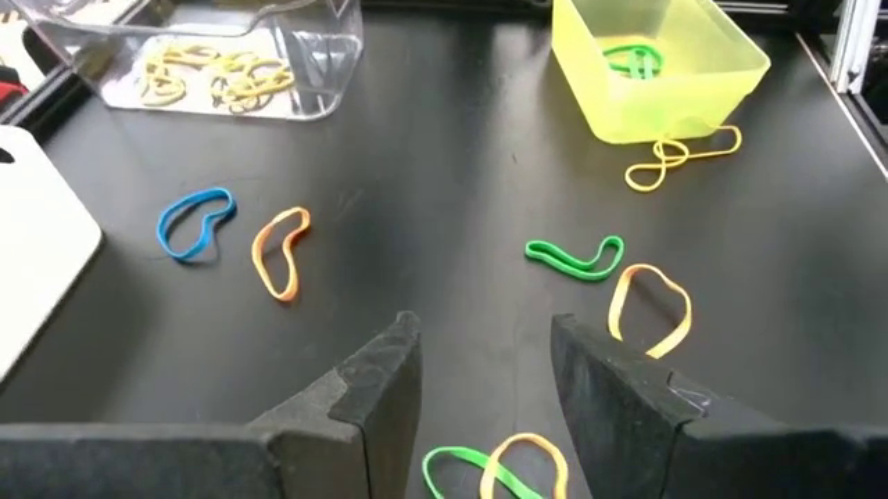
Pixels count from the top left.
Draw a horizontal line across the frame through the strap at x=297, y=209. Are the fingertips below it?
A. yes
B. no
A
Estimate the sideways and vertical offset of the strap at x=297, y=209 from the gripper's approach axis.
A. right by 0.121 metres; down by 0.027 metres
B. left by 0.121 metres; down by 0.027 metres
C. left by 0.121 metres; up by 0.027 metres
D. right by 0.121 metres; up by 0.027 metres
B
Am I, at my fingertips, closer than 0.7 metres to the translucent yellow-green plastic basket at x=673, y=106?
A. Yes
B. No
A
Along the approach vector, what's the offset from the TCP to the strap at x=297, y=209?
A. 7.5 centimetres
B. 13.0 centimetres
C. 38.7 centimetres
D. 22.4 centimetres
D
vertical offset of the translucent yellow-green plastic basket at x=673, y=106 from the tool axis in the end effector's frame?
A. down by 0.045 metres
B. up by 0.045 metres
B
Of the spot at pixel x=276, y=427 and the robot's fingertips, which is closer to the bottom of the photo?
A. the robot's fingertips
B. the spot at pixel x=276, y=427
B
